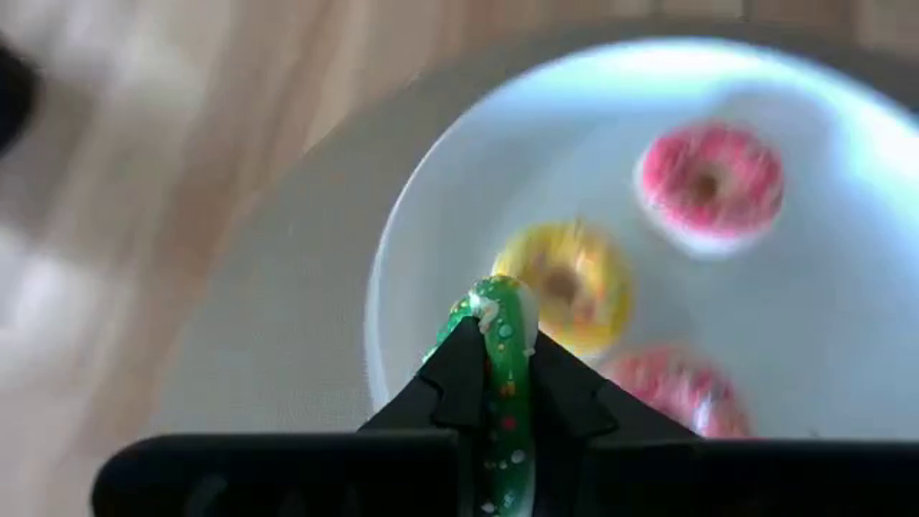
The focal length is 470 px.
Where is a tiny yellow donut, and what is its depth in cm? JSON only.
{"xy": [565, 287], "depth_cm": 15.0}
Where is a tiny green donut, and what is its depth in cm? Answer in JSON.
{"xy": [501, 329], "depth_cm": 9.2}
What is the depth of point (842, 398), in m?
0.143
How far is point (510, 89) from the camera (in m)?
0.171
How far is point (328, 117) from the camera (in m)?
0.216
